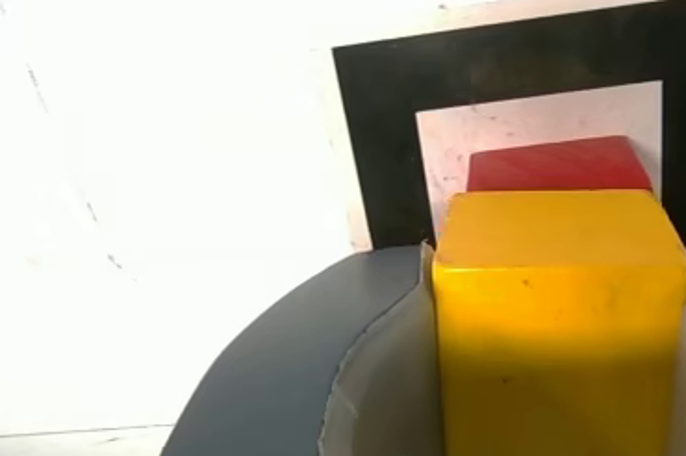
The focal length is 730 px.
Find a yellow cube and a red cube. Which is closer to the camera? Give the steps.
Yellow cube: at (557, 332), depth ~ 11.0 cm
Red cube: at (557, 165), depth ~ 17.5 cm
Comparison: 11.0 < 17.5
Closer: yellow cube
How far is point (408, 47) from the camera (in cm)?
17.6
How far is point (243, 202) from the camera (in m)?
0.199
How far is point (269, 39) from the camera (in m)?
0.177
